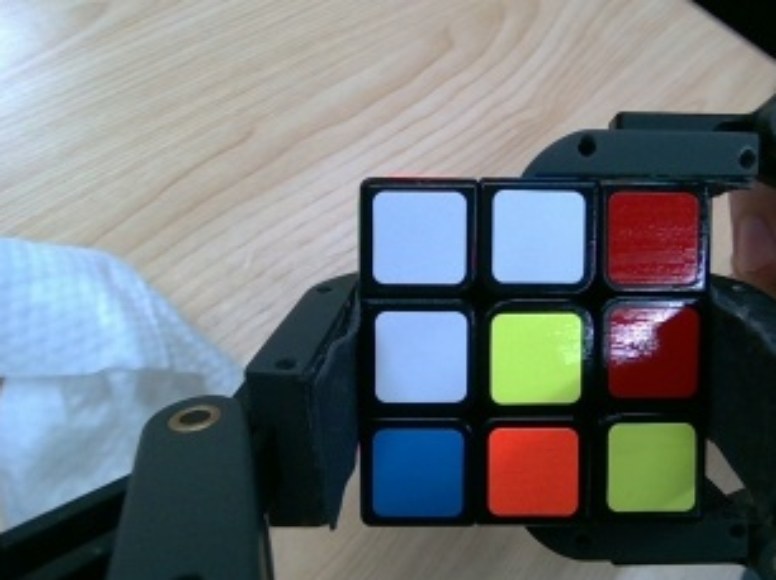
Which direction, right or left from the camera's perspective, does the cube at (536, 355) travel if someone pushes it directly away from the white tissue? right
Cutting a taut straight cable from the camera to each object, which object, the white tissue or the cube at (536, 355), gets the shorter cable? the cube
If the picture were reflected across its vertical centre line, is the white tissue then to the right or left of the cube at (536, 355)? right
